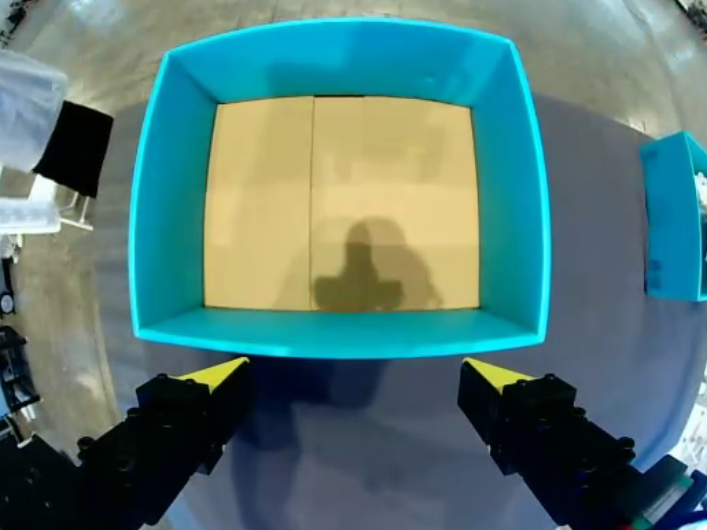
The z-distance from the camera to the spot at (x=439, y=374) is 0.351 meters.
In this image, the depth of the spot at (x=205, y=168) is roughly 0.336 meters.
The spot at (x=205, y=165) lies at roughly 0.334 meters from the camera.
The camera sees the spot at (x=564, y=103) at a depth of 0.335 meters.
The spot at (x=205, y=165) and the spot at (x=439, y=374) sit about 0.414 meters from each other.
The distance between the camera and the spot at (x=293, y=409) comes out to 0.354 meters.
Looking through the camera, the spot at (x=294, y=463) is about 0.358 meters away.
